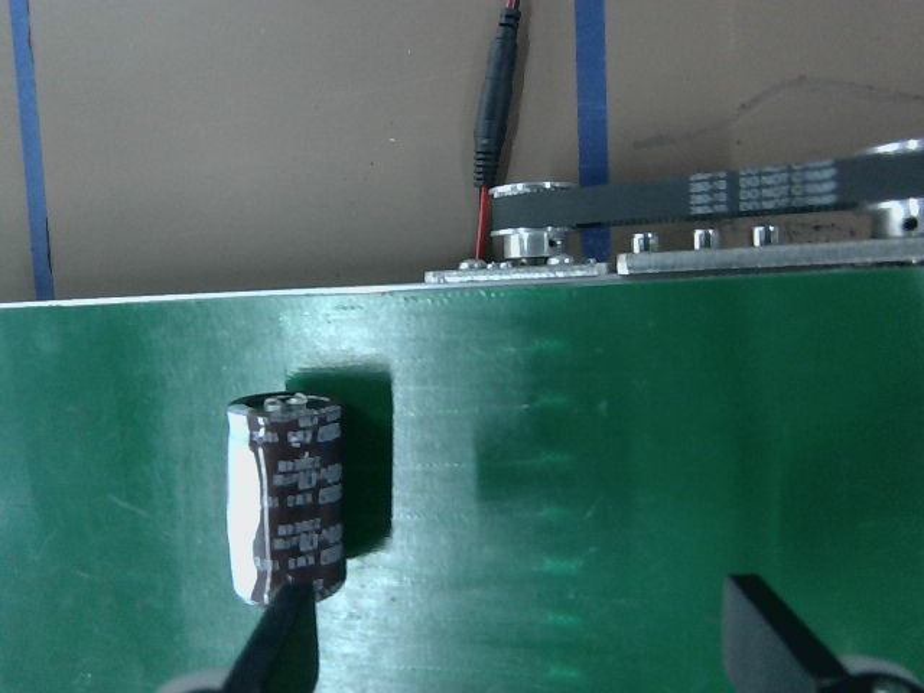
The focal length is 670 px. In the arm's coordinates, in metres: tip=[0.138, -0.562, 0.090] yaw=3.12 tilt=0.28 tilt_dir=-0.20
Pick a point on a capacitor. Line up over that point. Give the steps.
Capacitor: pixel (283, 433)
Spot straight below the gripper: (533, 558)
Gap right in the picture ≈ -0.063 m
Gap up in the picture ≈ 0.036 m
Picture right, in the arm's axes = (cos(yaw), sin(yaw)) = (cos(3.12), sin(3.12)) = (-1.000, 0.022)
Picture up, in the arm's axes = (-sin(yaw), cos(yaw)) = (-0.022, -1.000)
Move = gap right × picture right + gap up × picture up = -0.063 × (-1.000, 0.022) + 0.036 × (-0.022, -1.000) = (0.062, -0.037) m
Target = tip + move = (0.138, -0.562) + (0.062, -0.037) = (0.200, -0.599) m
Distance to move = √(0.062² + (-0.037)²) = 0.072 m
Lined up before moving (within 0.02 m)? 0.072 ≥ 0.02, so no
